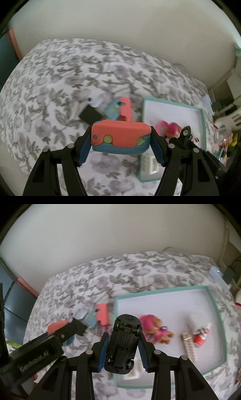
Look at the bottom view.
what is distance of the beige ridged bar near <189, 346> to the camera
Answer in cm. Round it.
It's 15 centimetres away.

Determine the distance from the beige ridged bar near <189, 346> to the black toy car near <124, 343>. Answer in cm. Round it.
Somewhere around 16 centimetres.

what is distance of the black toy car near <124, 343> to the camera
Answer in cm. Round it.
That's 10 centimetres.

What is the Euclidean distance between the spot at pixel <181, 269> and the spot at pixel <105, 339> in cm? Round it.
Looks like 35 centimetres.

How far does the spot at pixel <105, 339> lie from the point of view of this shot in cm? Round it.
About 10 centimetres.

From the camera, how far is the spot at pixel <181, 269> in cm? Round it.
The camera is 27 centimetres from the spot at pixel <181, 269>.

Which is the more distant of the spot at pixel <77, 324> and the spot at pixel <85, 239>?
The spot at pixel <85, 239> lies farther out.

